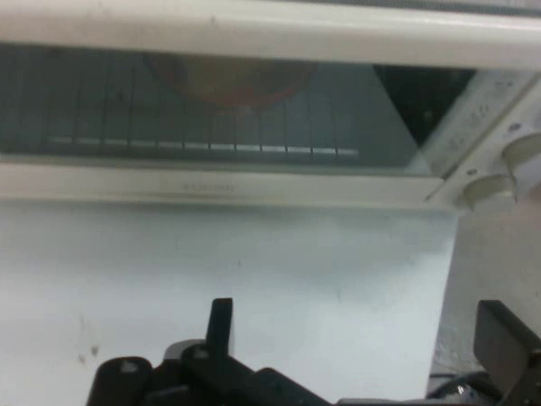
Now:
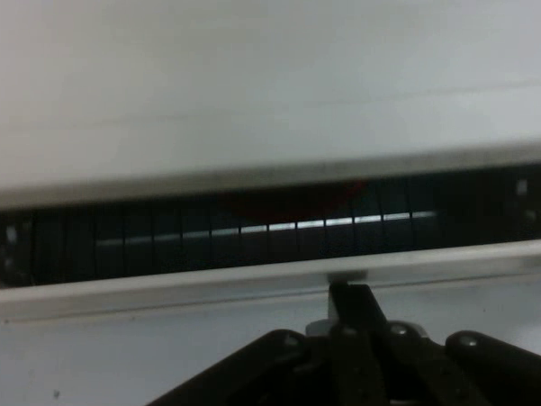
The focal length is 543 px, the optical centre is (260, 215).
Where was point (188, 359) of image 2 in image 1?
[120, 249]
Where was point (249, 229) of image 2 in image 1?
[192, 144]
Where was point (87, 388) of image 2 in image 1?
[19, 264]
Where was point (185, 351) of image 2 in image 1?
[119, 242]
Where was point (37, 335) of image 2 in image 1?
out of view
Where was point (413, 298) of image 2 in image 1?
[331, 221]
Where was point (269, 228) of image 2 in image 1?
[210, 146]
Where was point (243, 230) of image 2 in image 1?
[186, 145]
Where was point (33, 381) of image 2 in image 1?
out of view
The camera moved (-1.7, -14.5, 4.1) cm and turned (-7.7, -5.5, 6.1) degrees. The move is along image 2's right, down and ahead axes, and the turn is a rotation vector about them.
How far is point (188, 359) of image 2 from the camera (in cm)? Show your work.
Match in image 1: (120, 249)
Lens distortion: small
Without the rotation = (120, 249) rotated by (7.7, 5.5, -6.1) degrees = (175, 188)
Shift in y = 188 - 359 = -171 px
Pixels from centre = 188 - 215 = -27 px
Depth = (focal length · move down - pixels from centre · move ahead) / shift = (543 · (-14.5) - (-27) · 4.1) / (-171) = (-7873.5 - (-110.7)) / (-171) = -7762.8 / (-171) = 45.4 cm
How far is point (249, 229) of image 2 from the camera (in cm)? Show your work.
Match in image 1: (192, 144)
Lens distortion: small
Without the rotation = (192, 144) rotated by (7.7, 5.5, -6.1) degrees = (232, 74)
Shift in y = 74 - 229 = -155 px
Pixels from centre = 74 - 215 = -141 px
Depth = (focal length · move down - pixels from centre · move ahead) / shift = (543 · (-14.5) - (-141) · 4.1) / (-155) = (-7873.5 - (-578.1)) / (-155) = -7295.4 / (-155) = 47.1 cm
